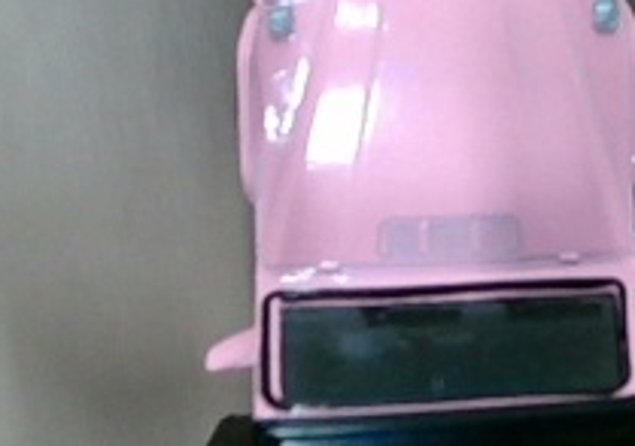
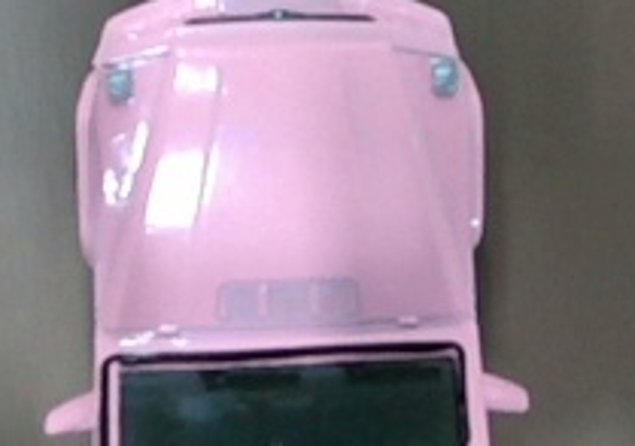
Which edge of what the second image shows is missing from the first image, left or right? Right.
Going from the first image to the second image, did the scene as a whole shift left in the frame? Yes.
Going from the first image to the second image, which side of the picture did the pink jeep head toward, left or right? Left.
